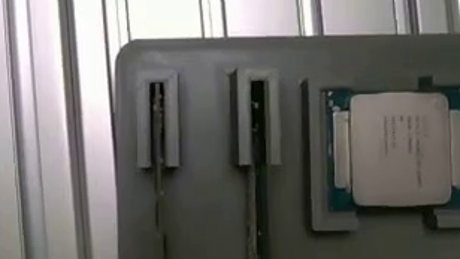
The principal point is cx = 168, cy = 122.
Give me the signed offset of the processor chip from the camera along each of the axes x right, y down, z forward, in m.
(0.086, 0.003, 0.217)
